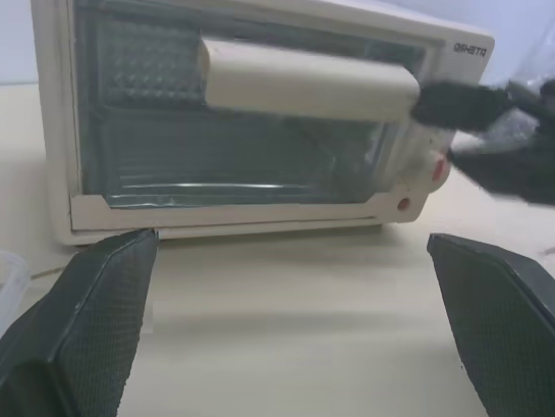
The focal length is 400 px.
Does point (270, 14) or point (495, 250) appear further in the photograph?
point (270, 14)

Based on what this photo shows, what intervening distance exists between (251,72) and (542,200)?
6.64 inches

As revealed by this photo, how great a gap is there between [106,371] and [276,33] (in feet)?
0.757

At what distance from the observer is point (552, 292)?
68 mm

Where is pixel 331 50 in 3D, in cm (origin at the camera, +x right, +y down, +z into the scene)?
(3.6, -10.5, 27.0)

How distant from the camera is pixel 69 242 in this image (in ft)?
0.873

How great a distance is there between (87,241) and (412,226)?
29.4 centimetres

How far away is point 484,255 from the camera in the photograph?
81 mm

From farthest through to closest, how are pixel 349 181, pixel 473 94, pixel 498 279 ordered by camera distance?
pixel 349 181 > pixel 473 94 > pixel 498 279

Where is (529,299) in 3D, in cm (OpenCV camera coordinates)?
(4.2, 1.5, 6.8)

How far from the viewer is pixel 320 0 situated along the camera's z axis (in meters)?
0.233

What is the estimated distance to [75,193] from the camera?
254 mm

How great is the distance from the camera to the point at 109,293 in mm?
71

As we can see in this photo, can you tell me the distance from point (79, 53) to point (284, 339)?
203mm

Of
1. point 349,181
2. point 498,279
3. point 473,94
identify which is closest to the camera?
point 498,279

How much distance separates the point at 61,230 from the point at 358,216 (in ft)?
0.753

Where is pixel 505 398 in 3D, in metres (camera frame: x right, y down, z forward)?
(0.041, 0.034, 0.071)

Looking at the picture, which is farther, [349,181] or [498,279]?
[349,181]

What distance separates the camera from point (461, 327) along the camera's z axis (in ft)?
0.283

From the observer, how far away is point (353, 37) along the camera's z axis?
0.270 meters

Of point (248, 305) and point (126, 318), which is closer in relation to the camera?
point (126, 318)

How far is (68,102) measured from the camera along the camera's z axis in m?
0.230

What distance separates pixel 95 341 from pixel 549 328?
0.073m
